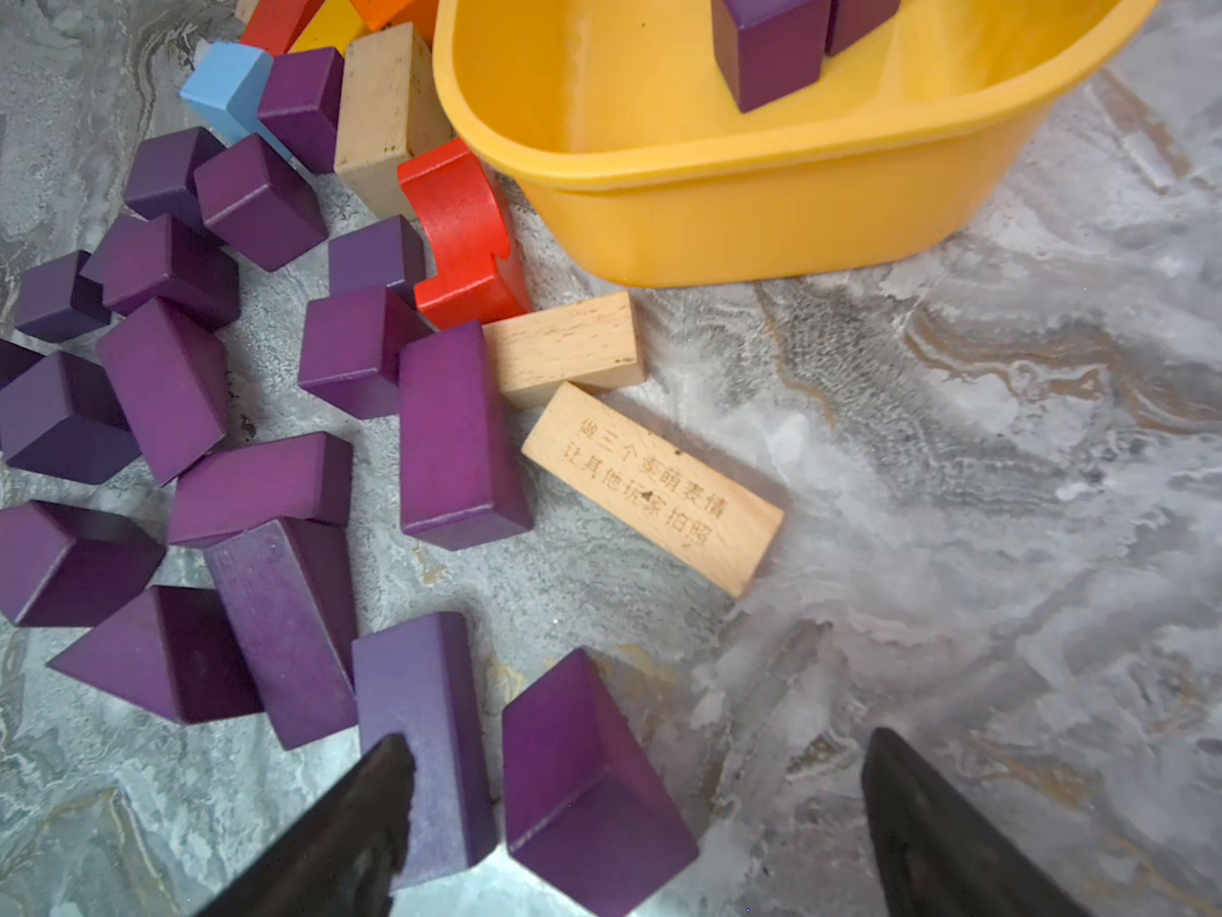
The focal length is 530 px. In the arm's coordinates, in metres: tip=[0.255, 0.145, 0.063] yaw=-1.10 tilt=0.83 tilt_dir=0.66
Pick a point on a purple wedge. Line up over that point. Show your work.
Purple wedge: at (592, 782)
Spot straight below the gripper: (670, 730)
Error right in the image ~ -0.014 m
Error up in the image ~ -0.008 m
Image right, in the arm's axes = (cos(yaw), sin(yaw)) = (cos(-1.10), sin(-1.10)) = (0.454, -0.891)
Image up, in the arm's axes = (-sin(yaw), cos(yaw)) = (0.891, 0.454)
Move = error right * image right + error up * image up = -0.014 * (0.454, -0.891) + (-0.008) * (0.891, 0.454) = (-0.013, 0.009) m
New position = tip + move = (0.255, 0.145) + (-0.013, 0.009) = (0.242, 0.154) m
Length of the move = sqrt((-0.013)**2 + 0.009**2) = 0.016 m
Already lined up (within 0.02 m)? 0.016 < 0.02, so yes
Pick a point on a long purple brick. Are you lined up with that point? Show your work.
Long purple brick: at (422, 715)
Spot straight below the gripper: (670, 730)
Error right in the image ~ -0.067 m
Error up in the image ~ 0.003 m
Image right, in the arm's axes = (cos(yaw), sin(yaw)) = (cos(-1.10), sin(-1.10)) = (0.454, -0.891)
Image up, in the arm's axes = (-sin(yaw), cos(yaw)) = (0.891, 0.454)
Move = error right * image right + error up * image up = -0.067 * (0.454, -0.891) + 0.003 * (0.891, 0.454) = (-0.028, 0.061) m
New position = tip + move = (0.255, 0.145) + (-0.028, 0.061) = (0.227, 0.206) m
Length of the move = sqrt((-0.028)**2 + 0.061**2) = 0.067 m
Lined up (within 0.02 m)? 0.067 >= 0.02, so no
